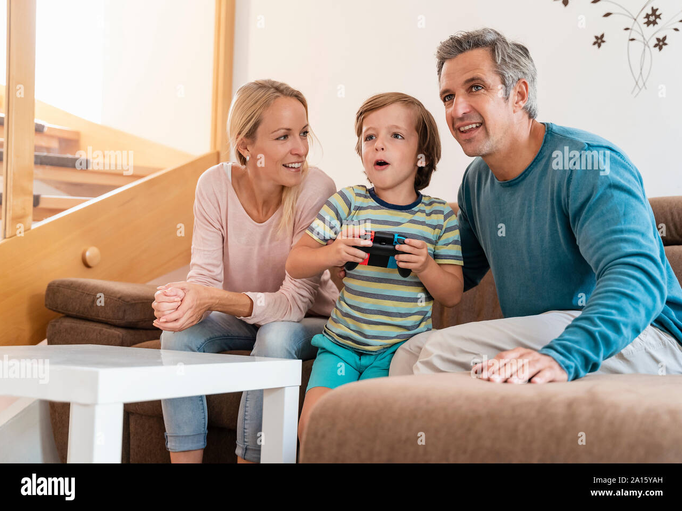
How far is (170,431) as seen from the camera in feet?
4.62

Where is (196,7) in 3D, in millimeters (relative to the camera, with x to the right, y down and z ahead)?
(-707, -1217, 3056)

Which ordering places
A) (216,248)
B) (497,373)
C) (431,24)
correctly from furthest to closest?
(431,24) → (216,248) → (497,373)

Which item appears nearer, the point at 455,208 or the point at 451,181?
the point at 455,208

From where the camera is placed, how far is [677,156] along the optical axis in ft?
6.74

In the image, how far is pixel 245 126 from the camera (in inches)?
66.8

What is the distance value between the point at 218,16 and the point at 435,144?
2010 millimetres

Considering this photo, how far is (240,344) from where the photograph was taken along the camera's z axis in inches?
62.8

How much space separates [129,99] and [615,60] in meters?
1.96

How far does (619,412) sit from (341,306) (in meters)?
0.83

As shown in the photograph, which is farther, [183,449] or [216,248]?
[216,248]

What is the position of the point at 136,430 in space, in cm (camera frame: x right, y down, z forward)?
(-57, 49, 174)

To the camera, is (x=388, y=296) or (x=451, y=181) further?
(x=451, y=181)

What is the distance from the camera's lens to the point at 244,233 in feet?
5.51

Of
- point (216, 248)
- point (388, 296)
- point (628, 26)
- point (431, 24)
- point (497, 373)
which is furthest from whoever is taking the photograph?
point (431, 24)

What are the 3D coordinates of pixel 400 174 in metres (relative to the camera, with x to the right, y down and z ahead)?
(0.14, -0.19, 1.43)

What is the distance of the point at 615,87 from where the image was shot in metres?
2.16

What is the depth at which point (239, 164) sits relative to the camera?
178cm

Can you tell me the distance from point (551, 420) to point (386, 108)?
94 centimetres

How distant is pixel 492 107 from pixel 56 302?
1.43 metres

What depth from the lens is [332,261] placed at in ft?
4.35

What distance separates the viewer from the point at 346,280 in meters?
1.44

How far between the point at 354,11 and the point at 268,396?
2162 mm
